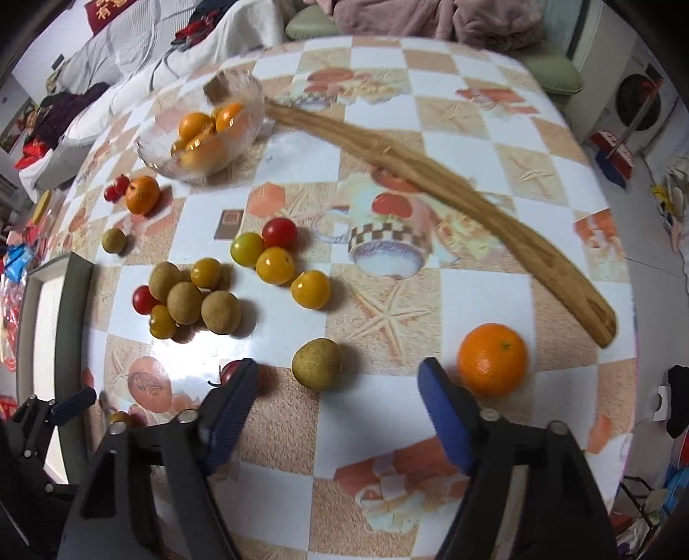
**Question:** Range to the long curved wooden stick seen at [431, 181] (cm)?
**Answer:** The depth is 15.6 cm.

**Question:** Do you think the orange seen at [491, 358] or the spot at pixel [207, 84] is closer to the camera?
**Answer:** The orange seen at [491, 358], it seems.

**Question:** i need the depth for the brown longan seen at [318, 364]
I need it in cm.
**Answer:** Around 12.1 cm.

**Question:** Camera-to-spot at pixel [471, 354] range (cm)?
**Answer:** I'd estimate 11.6 cm.

